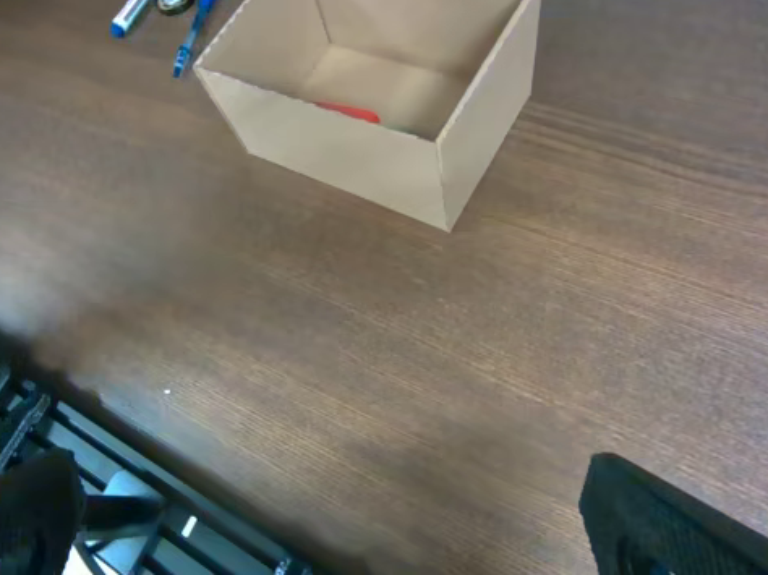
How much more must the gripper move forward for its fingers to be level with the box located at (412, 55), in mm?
406 millimeters
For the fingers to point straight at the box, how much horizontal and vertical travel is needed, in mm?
right by 63 millimeters / up by 61 millimeters
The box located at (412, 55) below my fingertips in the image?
no
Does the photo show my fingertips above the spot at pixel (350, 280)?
no
